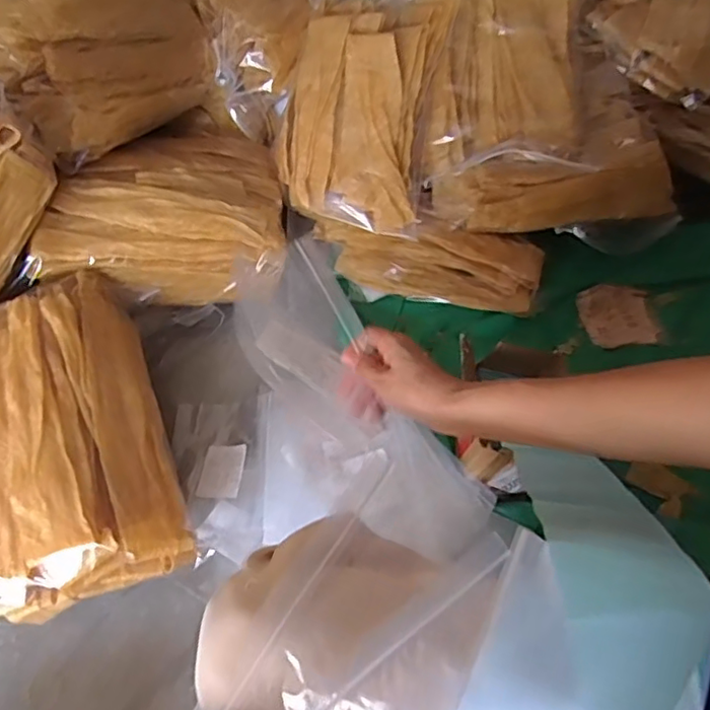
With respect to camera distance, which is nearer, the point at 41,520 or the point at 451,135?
the point at 41,520

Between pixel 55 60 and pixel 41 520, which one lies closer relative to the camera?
pixel 41 520

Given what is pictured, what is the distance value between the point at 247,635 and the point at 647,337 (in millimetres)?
793

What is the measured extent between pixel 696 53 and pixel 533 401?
32.18 inches

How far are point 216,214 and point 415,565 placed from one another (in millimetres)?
607

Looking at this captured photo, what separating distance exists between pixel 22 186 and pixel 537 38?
0.801m

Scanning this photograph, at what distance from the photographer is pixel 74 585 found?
26.06 inches

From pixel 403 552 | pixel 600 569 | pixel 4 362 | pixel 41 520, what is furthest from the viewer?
pixel 4 362

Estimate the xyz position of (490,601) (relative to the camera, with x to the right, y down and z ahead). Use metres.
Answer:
(0.079, 0.145, 0.380)

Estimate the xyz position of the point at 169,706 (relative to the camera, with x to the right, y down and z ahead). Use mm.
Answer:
(-212, 395, 707)

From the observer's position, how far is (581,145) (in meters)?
0.954

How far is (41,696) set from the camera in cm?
71.4

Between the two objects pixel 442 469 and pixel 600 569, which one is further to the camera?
pixel 442 469

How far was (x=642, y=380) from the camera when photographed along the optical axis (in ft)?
1.412

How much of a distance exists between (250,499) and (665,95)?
91.9 centimetres

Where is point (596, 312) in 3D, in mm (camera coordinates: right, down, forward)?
(375, -70, 979)

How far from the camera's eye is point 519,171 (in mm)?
940

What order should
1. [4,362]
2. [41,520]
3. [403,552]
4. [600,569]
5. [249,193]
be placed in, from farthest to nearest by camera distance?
[249,193]
[4,362]
[41,520]
[403,552]
[600,569]

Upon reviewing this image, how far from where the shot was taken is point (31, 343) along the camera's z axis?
0.735 metres

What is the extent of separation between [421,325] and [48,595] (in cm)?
65.1

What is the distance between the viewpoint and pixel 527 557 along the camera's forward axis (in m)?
0.393

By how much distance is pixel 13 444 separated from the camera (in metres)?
0.686

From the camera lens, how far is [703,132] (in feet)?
3.374
